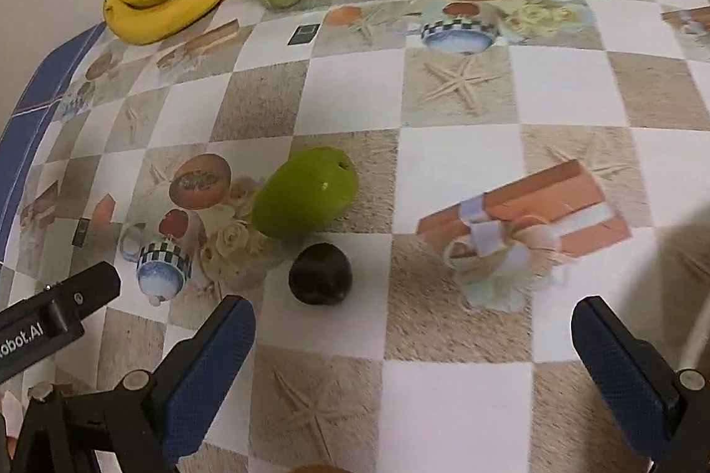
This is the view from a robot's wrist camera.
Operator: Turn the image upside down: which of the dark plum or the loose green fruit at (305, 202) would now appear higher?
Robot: the dark plum
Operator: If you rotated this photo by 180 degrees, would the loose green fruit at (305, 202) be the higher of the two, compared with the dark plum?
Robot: no
